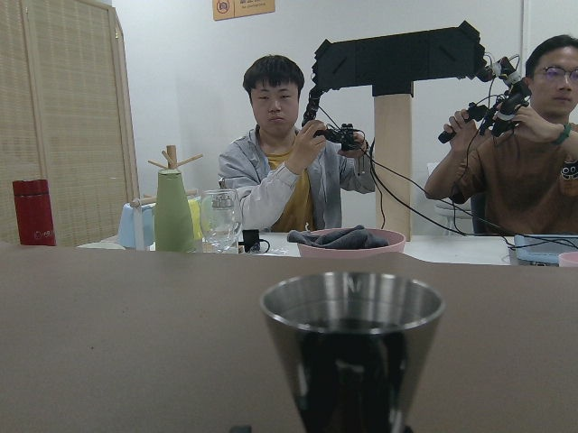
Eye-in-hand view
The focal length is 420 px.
> Say the depth of the point at (x=176, y=358). I need it in centimeters. Round it.
around 33 centimetres
> What depth would a depth sensor at the camera report for the point at (x=144, y=216) in centimeters? Round it.
around 87 centimetres
> Estimate how far from the lens the point at (x=401, y=355) is. I need it in centimeters. Round it.
around 9 centimetres
> From where this photo was taken, how far away is the point at (x=9, y=115) in centimeters? Round it.
around 150 centimetres
